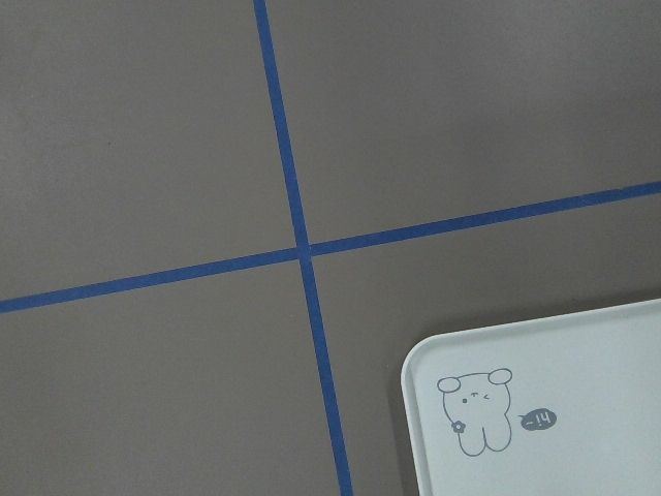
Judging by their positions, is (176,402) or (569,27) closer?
(176,402)

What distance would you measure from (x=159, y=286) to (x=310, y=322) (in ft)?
0.407

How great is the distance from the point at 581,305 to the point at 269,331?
0.817 feet

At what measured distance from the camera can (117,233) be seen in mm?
389

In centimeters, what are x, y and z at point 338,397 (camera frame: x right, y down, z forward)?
(0.6, 11.4, 37.5)

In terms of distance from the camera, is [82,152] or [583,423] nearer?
[583,423]

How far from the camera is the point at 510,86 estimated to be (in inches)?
15.68

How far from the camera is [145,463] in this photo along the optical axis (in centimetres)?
37.1

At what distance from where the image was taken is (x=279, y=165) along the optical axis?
1.289 feet

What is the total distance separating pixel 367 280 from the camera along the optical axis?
384 mm

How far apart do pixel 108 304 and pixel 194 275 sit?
7.2 cm

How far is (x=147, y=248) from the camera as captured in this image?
0.387 metres

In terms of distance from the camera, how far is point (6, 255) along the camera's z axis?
0.387 m

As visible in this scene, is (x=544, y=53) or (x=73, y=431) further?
(x=544, y=53)

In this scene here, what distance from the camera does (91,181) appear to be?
39.3cm

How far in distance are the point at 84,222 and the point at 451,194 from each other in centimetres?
29.9

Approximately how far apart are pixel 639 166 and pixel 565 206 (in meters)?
0.071

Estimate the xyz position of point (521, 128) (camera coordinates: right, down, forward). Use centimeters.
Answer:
(15.6, -10.0, 39.5)

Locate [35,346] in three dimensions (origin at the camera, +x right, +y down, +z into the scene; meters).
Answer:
(-0.234, 0.076, 0.380)

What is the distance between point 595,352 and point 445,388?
12.1 cm

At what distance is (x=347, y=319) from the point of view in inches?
15.00
